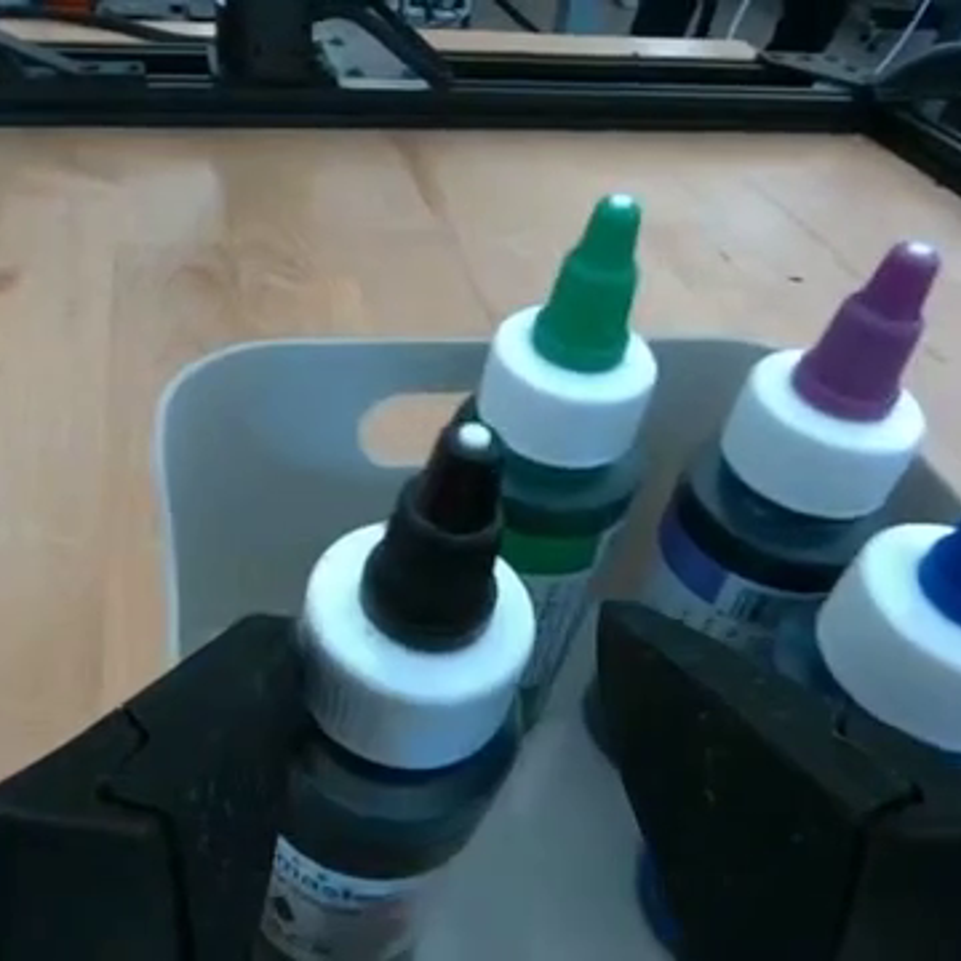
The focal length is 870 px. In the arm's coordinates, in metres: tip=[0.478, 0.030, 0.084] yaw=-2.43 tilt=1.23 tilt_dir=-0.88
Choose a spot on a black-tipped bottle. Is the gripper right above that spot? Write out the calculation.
Black-tipped bottle: pixel (409, 671)
Where the gripper would land: (451, 632)
Offset right in the picture ≈ -0.007 m
Offset up in the picture ≈ -0.014 m
Picture right, in the arm's axes = (cos(yaw), sin(yaw)) = (cos(-2.43), sin(-2.43)) = (-0.757, -0.653)
Picture up, in the arm's axes = (-sin(yaw), cos(yaw)) = (0.653, -0.757)
Move = offset right · picture right + offset up · picture up = -0.007 · (-0.757, -0.653) + (-0.014) · (0.653, -0.757) = (-0.004, 0.015) m
Target = tip + move = (0.478, 0.030) + (-0.004, 0.015) = (0.474, 0.045) m
Length of the move = √((-0.004)² + 0.015²) = 0.016 m
Lined up (within 0.02 m)? 0.016 < 0.02, so yes
